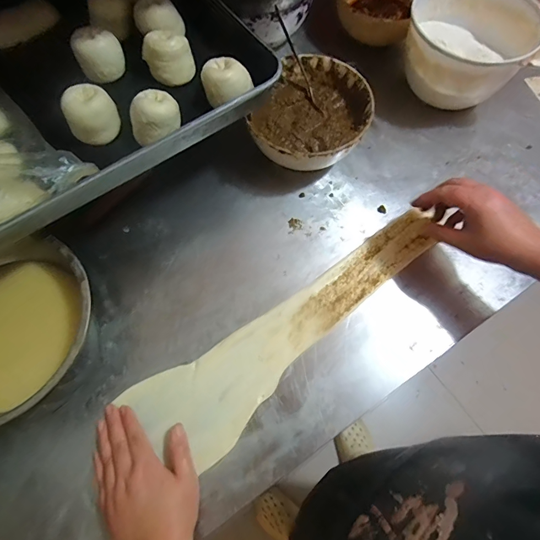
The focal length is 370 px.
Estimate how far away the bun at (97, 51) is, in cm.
47.5
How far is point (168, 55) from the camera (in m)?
0.457
